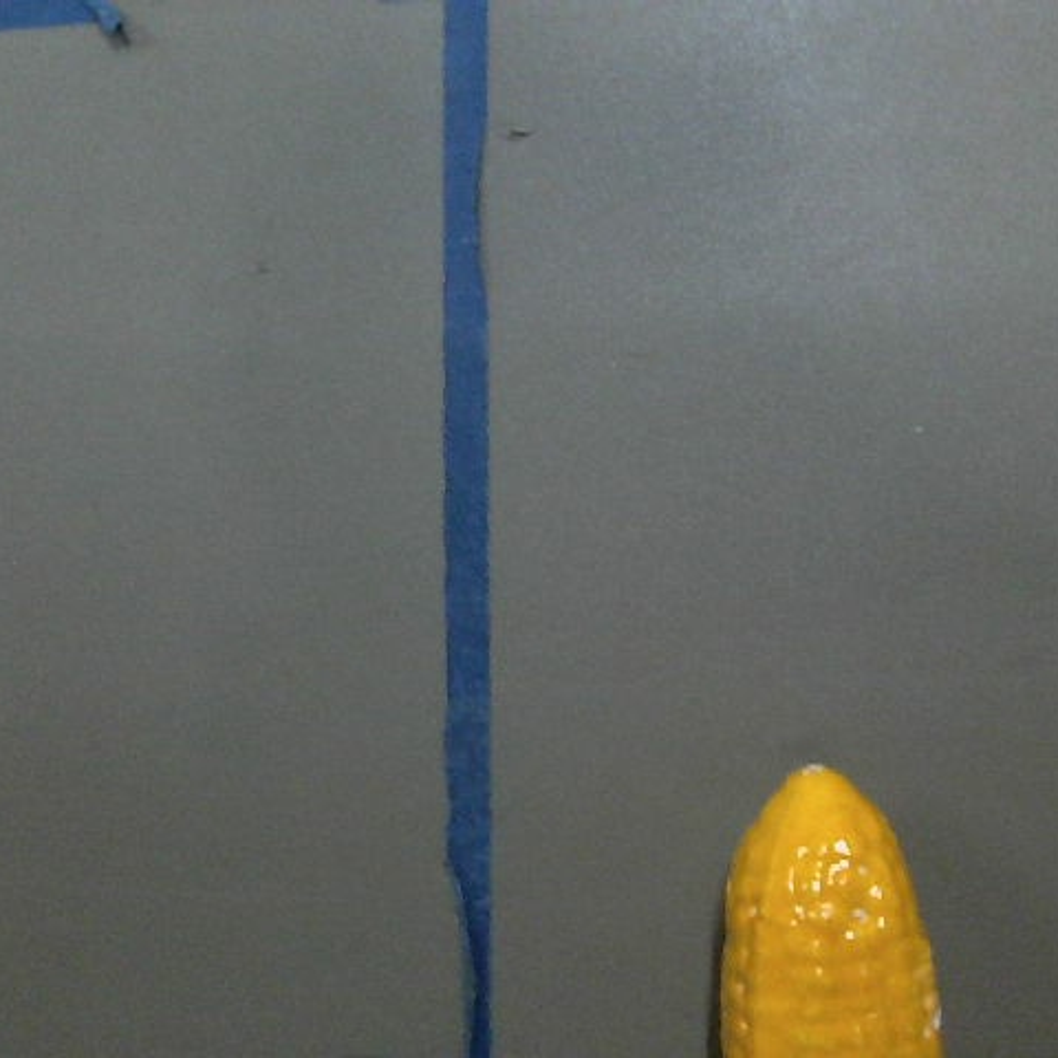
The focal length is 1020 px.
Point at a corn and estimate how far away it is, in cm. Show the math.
Location: (825, 959)
Endpoints: (726, 911), (915, 911)
Size in the image = 915 - 726 = 189 px
Physical size ≈ 3.3 cm
Distance = focal length · physical size / size in the image = 1020 · 3.3 / 189 = 17.8 cm
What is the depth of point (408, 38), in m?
0.23
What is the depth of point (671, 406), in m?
0.22
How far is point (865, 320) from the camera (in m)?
0.21
